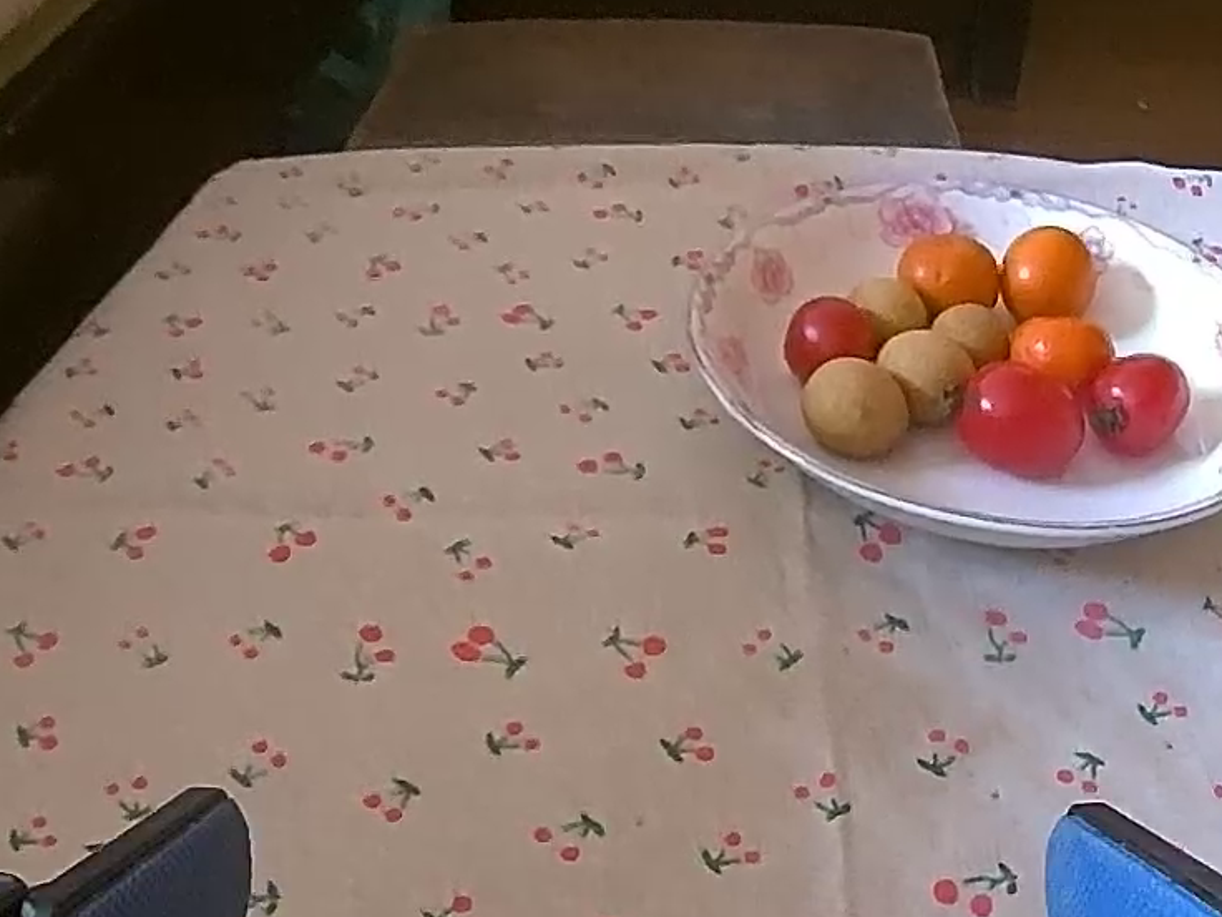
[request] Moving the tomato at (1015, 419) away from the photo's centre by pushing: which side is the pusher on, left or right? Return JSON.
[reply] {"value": "left"}
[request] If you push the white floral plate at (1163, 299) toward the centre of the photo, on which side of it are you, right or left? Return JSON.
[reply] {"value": "right"}
